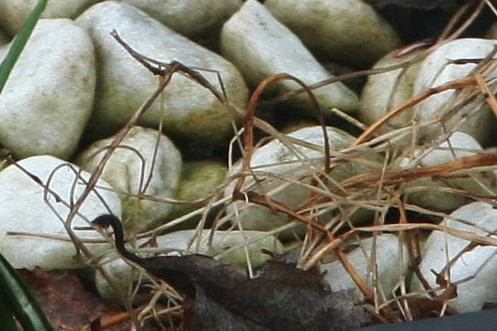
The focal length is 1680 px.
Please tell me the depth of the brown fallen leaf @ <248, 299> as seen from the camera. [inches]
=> About 13.2 inches.
